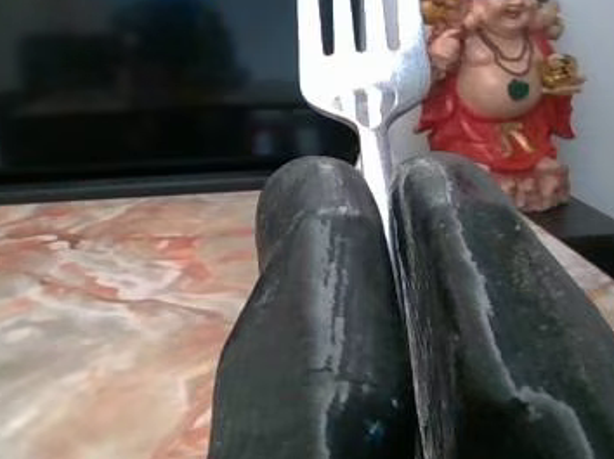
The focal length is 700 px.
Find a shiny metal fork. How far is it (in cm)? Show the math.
Pixel: (366, 89)
Opposite edges: (300, 62), (424, 50)
Apparent size = sqrt((424 - 300)**2 + (62 - 50)**2) = 125 px
Real size ~ 2.3 cm
Distance from the camera = focal length * real size / apparent size = 700 * 2.3 / 125 = 12.9 cm
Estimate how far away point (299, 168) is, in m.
0.096
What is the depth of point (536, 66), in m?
1.302
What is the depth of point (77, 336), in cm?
54.9
